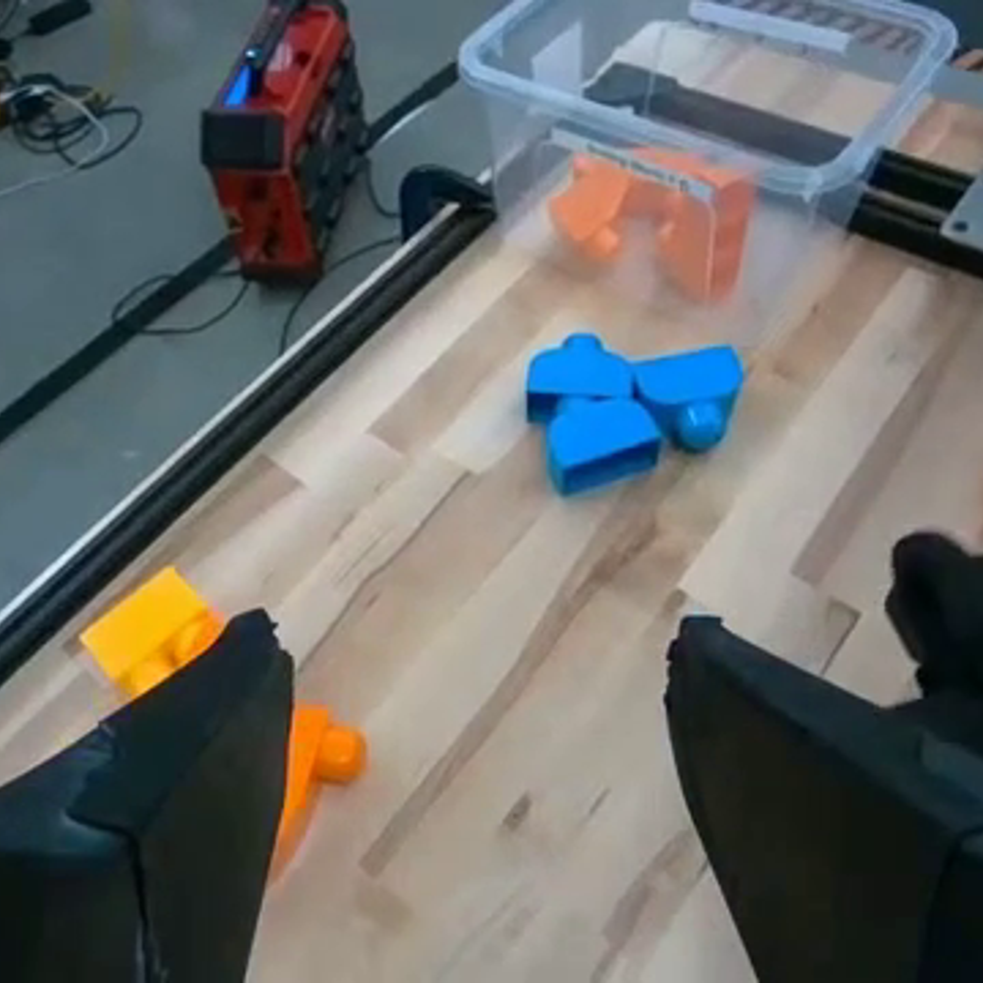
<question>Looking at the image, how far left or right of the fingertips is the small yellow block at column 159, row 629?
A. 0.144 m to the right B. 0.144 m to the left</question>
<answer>B</answer>
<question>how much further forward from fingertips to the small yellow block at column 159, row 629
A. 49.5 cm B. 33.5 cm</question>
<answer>B</answer>
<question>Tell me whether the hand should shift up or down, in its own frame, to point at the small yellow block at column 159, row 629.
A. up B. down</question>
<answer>B</answer>
